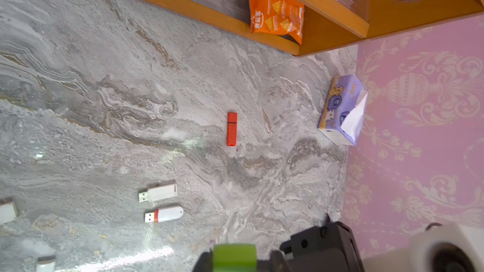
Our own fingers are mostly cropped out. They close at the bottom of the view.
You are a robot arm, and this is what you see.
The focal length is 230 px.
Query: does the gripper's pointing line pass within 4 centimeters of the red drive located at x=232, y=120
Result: nope
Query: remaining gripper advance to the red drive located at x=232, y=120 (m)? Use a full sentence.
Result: Along where the gripper points, the separation between its tips and the red drive located at x=232, y=120 is 0.300 meters.
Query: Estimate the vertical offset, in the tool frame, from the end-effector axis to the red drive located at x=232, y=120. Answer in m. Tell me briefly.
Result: It's 0.075 meters down.
